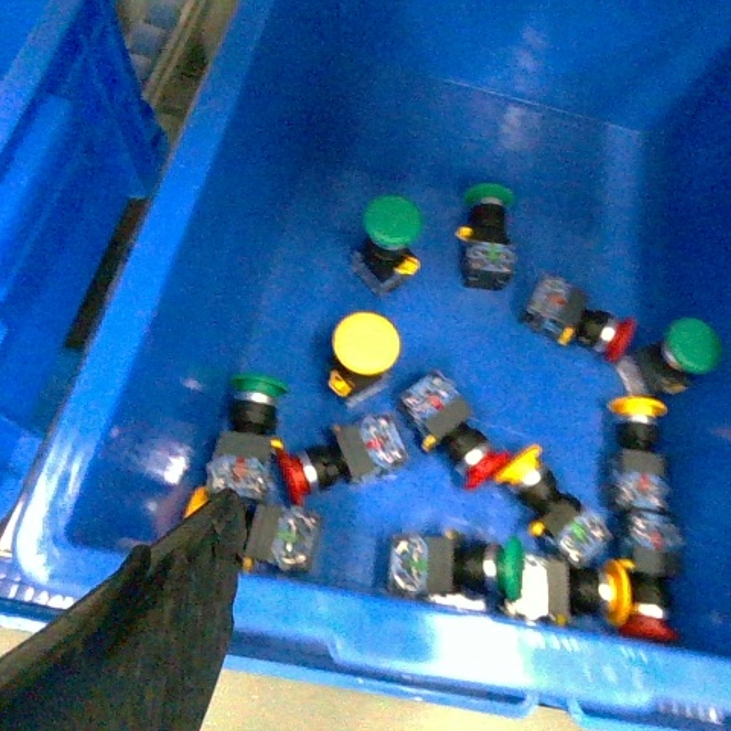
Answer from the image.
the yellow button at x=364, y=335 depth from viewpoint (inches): 14.0
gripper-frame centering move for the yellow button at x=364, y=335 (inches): left by 1.8, down by 3.5
